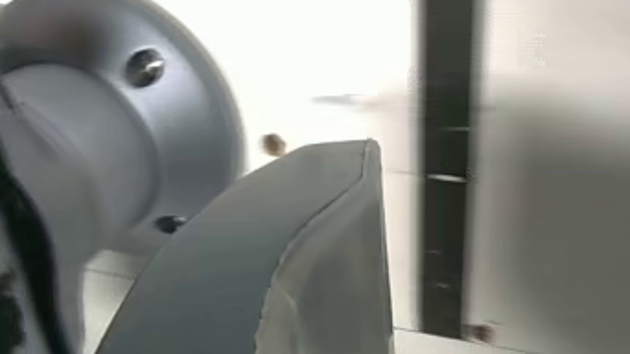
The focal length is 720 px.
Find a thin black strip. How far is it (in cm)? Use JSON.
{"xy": [448, 0], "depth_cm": 21.3}
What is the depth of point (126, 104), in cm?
23.6
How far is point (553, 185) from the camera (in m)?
0.232
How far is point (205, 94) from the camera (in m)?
0.241
